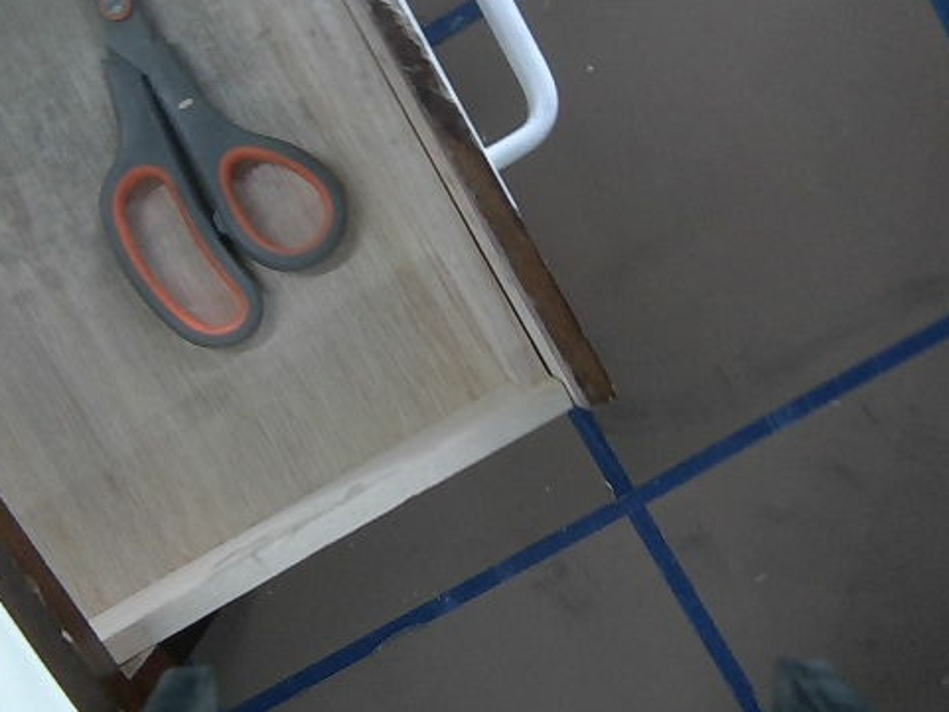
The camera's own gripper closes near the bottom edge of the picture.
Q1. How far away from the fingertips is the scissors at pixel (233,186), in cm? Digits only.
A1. 20.7

